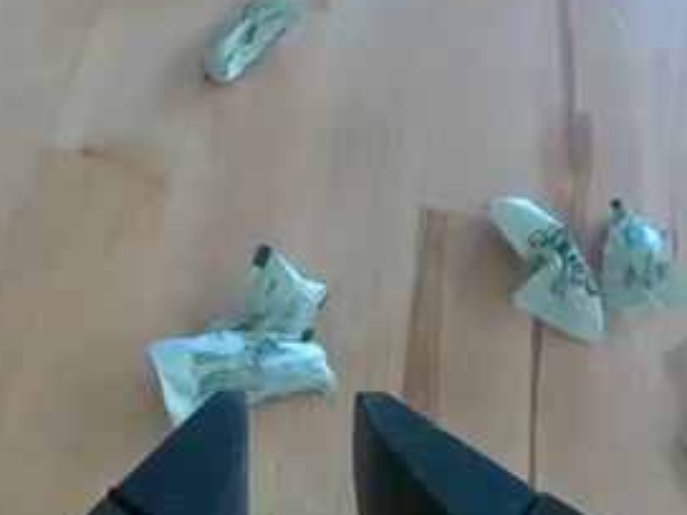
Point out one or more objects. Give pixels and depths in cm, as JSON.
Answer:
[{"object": "sachet", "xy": [246, 362], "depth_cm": 23.8}]

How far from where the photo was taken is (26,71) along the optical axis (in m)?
0.28

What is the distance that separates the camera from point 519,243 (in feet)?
0.95

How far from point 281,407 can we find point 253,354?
0.02 metres

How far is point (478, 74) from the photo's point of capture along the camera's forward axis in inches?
13.38

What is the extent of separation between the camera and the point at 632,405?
0.29 m

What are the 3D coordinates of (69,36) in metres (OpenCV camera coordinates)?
(-0.101, -0.081, 0.295)

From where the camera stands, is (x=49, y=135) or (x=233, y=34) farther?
(x=233, y=34)

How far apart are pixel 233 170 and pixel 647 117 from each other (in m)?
0.18

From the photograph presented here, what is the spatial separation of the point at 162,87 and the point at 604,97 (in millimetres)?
180

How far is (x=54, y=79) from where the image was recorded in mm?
285

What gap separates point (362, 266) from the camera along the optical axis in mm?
283

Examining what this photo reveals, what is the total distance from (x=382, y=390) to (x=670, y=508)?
0.324ft

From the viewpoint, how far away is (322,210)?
0.29 metres

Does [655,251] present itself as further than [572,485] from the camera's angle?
Yes

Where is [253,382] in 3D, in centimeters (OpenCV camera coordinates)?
(-2.7, 3.7, 23.8)

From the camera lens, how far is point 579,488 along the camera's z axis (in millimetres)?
266

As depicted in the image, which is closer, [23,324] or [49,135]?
[23,324]
